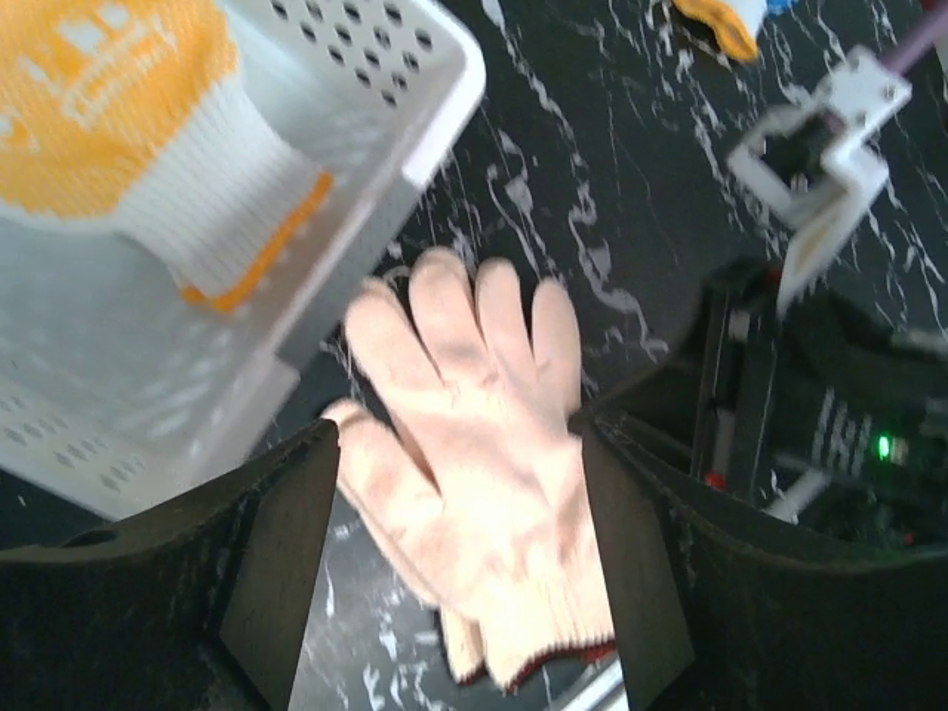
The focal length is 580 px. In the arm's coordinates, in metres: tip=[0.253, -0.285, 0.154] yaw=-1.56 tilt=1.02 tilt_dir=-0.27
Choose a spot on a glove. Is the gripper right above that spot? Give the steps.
Glove: pixel (471, 499)
Going straight down, the gripper lands at: (342, 422)
Offset right in the picture ~ 0.061 m
Offset up in the picture ~ -0.038 m
Picture right, in the arm's axes = (cos(yaw), sin(yaw)) = (cos(-1.56), sin(-1.56)) = (0.011, -1.000)
Picture up, in the arm's axes = (-sin(yaw), cos(yaw)) = (1.000, 0.011)
Move = offset right * picture right + offset up * picture up = 0.061 * (0.011, -1.000) + (-0.038) * (1.000, 0.011) = (-0.037, -0.061) m
Goal = tip + move = (0.253, -0.285) + (-0.037, -0.061) = (0.216, -0.346) m
Length of the move = sqrt((-0.037)**2 + (-0.061)**2) = 0.071 m
Lined up (within 0.02 m)? 0.071 >= 0.02, so no
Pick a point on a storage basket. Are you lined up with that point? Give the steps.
Storage basket: pixel (137, 393)
Going straight down, the gripper lands at: (342, 422)
Offset right in the picture ~ -0.089 m
Offset up in the picture ~ 0.013 m
Picture right, in the arm's axes = (cos(yaw), sin(yaw)) = (cos(-1.56), sin(-1.56)) = (0.011, -1.000)
Picture up, in the arm's axes = (-sin(yaw), cos(yaw)) = (1.000, 0.011)
Move = offset right * picture right + offset up * picture up = -0.089 * (0.011, -1.000) + 0.013 * (1.000, 0.011) = (0.012, 0.089) m
Goal = tip + move = (0.253, -0.285) + (0.012, 0.089) = (0.265, -0.196) m
Length of the move = sqrt(0.012**2 + 0.089**2) = 0.090 m
Lined up (within 0.02 m)? 0.090 >= 0.02, so no
